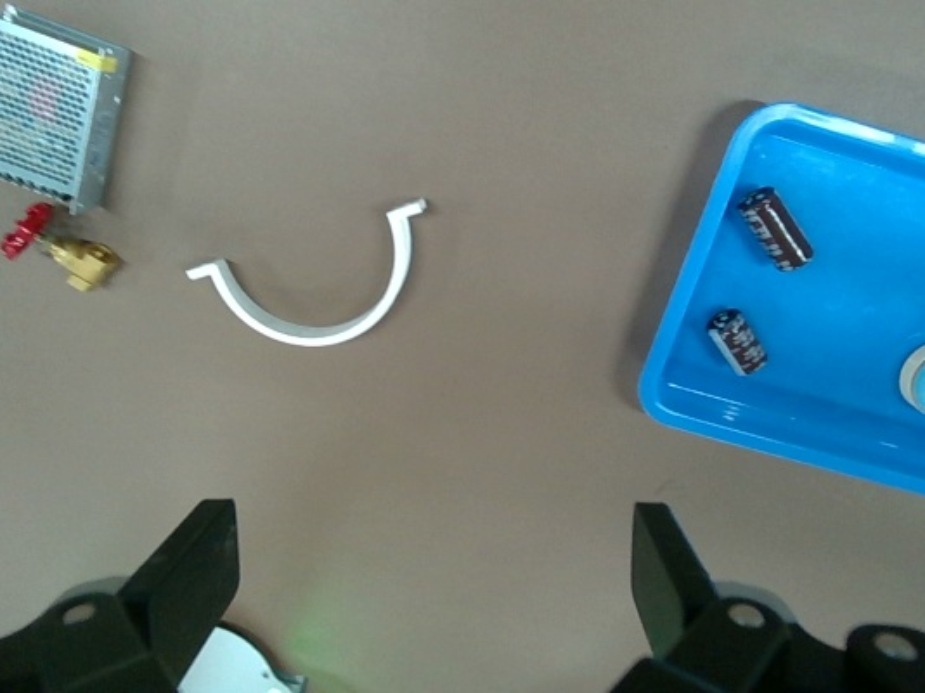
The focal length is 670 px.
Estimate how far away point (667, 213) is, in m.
0.527
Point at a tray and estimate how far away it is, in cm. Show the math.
Position in the image: (896, 212)
Opposite edges: (821, 466), (916, 140)
Size in the image = √((916 − 821)² + (466 − 140)²) = 340 px
Actual size ≈ 26.3 cm
Distance from the camera = focal length × actual size / size in the image = 670 × 26.3 / 340 = 51.8 cm
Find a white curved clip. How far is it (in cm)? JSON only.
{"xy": [281, 330], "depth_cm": 55.5}
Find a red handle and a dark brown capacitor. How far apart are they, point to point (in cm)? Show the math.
Red handle: pixel (38, 215), depth ≈ 52.4 cm
Dark brown capacitor: pixel (761, 208), depth ≈ 49.3 cm
Gap in the image plane ≈ 55.4 cm
Depth gap = 52.4 − 49.3 = 3.1 cm
Distance = √(gap in the image plane² + depth gap²) = √(55.4² + 3.1²) = 55.5 cm
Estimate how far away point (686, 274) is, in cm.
50.8
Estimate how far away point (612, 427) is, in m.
0.582
